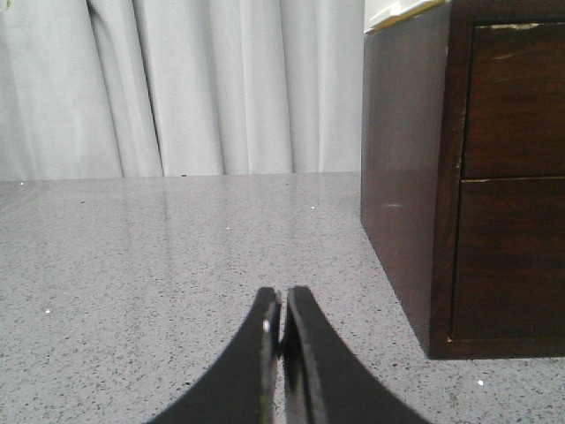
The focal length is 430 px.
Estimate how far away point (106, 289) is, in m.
0.37
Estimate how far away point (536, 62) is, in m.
0.22
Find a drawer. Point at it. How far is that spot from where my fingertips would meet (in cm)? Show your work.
Where the fingertips would meet: at (281, 318), depth ≈ 11.6 cm
Drawer: at (515, 139), depth ≈ 23.0 cm
Ahead = object depth - fingertip depth = 23.0 - 11.6 = 11.4 cm
Right of the fingertips ≈ 12.2 cm
Down from the fingertips ≈ -6.2 cm
Total distance = √(ahead² + right² + down²) = √(11.4² + 12.2² + (-6.2)²) = 17.8 cm
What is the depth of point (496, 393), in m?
0.24
